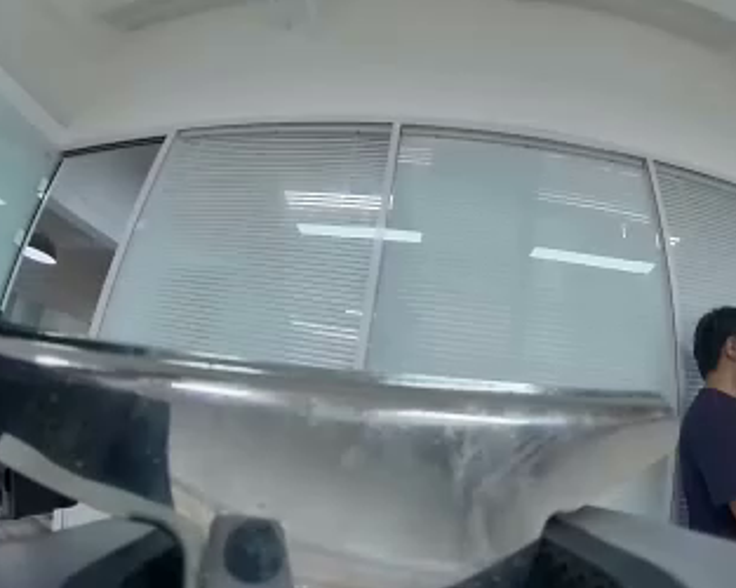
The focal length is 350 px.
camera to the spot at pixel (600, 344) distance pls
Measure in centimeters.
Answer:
107
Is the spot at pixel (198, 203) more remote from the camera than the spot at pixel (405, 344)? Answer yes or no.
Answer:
yes
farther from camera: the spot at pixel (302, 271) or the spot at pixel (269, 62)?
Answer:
spot at pixel (269, 62)
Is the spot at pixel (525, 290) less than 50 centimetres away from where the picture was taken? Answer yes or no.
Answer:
no
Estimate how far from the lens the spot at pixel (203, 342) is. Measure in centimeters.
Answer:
122
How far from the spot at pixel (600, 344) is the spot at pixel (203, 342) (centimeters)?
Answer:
139
